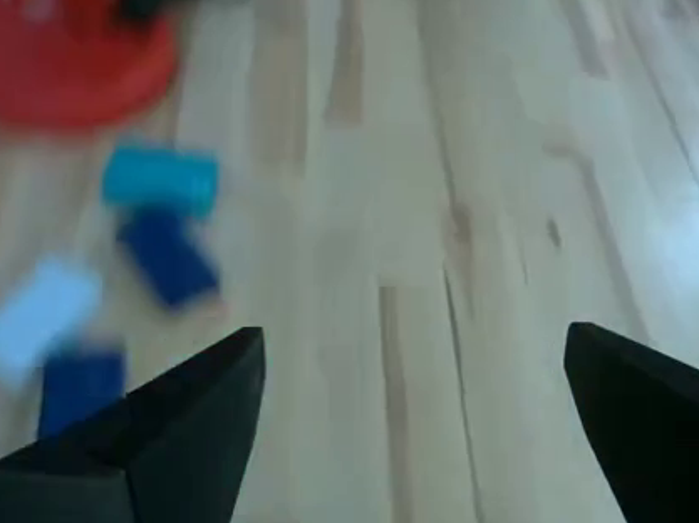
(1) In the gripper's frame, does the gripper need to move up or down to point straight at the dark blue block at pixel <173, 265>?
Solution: Down
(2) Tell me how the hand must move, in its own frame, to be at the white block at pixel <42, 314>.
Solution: 18.2 cm to the left, then 6.5 cm down, then 15.3 cm forward
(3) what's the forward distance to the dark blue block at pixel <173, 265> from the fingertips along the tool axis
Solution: Approximately 18.5 cm
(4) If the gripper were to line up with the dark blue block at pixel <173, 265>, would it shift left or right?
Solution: Left
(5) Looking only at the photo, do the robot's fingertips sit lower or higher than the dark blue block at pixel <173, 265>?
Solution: Lower
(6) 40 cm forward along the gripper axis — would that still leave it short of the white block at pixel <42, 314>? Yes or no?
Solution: No
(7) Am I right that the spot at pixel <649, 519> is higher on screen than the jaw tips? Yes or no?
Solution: No
